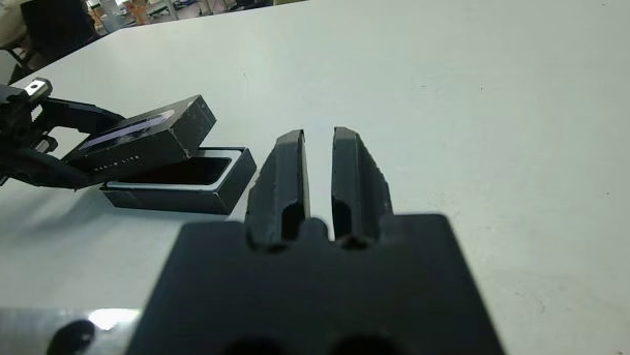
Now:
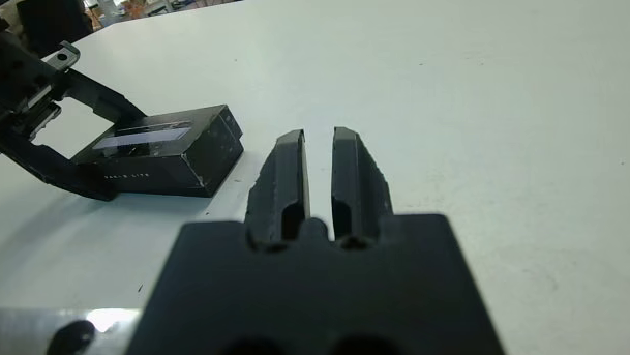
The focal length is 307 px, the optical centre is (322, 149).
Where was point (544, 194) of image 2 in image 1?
[536, 220]
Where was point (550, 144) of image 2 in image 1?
[543, 170]
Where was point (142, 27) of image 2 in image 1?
[145, 35]
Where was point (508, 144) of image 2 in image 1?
[504, 169]
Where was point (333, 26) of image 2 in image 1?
[337, 40]
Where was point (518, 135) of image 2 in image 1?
[513, 160]
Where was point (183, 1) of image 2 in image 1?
[185, 1]
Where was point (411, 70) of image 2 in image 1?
[413, 90]
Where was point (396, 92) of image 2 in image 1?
[399, 112]
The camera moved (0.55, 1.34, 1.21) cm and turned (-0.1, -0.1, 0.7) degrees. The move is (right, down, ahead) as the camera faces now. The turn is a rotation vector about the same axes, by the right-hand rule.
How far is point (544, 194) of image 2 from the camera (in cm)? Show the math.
In image 1: (536, 220)
Lens distortion: small
Corrected for the turn = (536, 220) rotated by (0.1, 0.1, -0.7) degrees = (538, 217)
Disparity in y = 217 - 194 = 23 px
Pixels from centre = 217 - 149 = 68 px
Depth = (focal length * move down - pixels from centre * move ahead) / disparity = (307 * 1.34 - 68 * 1.21) / 23 = (411.38 - 82.28) / 23 = 329.1 / 23 = 14.3 cm
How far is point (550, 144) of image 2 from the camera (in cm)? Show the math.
In image 1: (543, 170)
Lens distortion: small
Corrected for the turn = (543, 170) rotated by (0.1, 0.1, -0.7) degrees = (544, 167)
Disparity in y = 167 - 144 = 23 px
Pixels from centre = 167 - 149 = 18 px
Depth = (focal length * move down - pixels from centre * move ahead) / disparity = (307 * 1.34 - 18 * 1.21) / 23 = (411.38 - 21.78) / 23 = 389.6 / 23 = 16.9 cm
